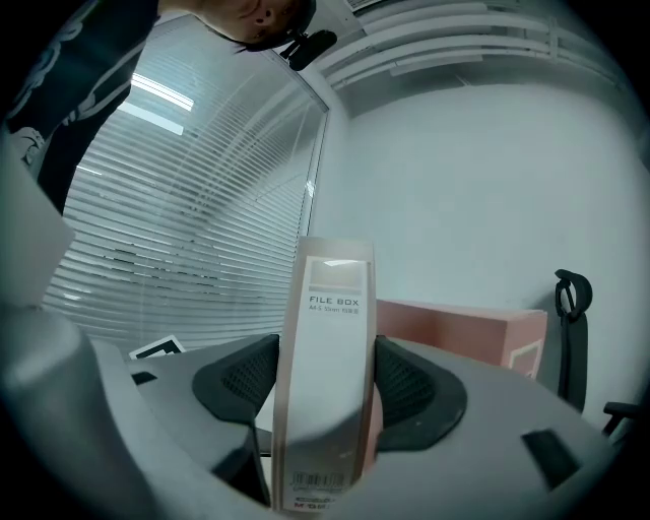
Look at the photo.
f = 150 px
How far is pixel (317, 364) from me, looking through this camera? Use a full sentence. The depth of pixel (317, 364) is 7.9 centimeters.
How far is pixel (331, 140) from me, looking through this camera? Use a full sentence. The depth of pixel (331, 140) is 87.9 centimeters.
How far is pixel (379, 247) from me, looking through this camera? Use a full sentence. The depth of pixel (379, 247) is 77.6 centimeters.
